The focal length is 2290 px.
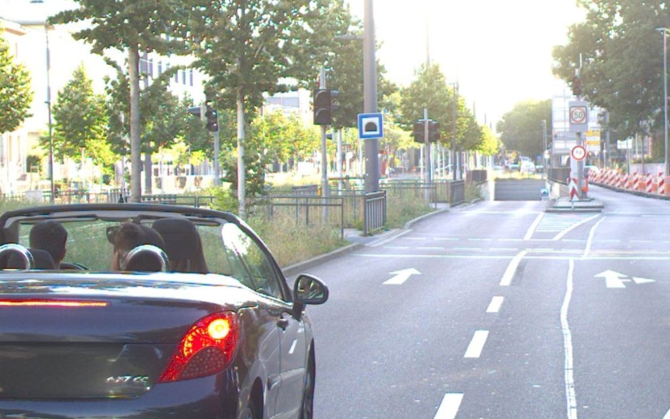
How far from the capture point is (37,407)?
8.83 metres

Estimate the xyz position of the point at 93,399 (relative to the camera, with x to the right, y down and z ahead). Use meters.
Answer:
(-0.93, 0.72, 8.83)

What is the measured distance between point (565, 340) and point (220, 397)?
455 inches

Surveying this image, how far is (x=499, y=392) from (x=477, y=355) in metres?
2.95

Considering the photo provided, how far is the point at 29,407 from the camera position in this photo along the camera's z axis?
8866 mm

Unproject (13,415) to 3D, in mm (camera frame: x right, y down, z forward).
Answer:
(-1238, 786, 8835)

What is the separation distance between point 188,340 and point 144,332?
6.7 inches

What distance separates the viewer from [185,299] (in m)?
9.04

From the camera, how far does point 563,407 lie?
14831mm

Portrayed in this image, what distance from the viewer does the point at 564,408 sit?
14.7 m

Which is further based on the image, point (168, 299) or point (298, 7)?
point (298, 7)

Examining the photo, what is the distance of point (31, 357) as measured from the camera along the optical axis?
887cm

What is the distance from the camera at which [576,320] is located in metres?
22.9

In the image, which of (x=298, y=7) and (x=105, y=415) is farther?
(x=298, y=7)

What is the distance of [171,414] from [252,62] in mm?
30225

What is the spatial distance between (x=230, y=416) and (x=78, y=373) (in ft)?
2.03

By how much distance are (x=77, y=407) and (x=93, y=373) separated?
0.19 m

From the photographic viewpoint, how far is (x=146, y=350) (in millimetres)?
8890

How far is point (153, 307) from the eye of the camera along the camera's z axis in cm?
893

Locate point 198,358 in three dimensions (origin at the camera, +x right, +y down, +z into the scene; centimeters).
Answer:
(-53, 58, 900)
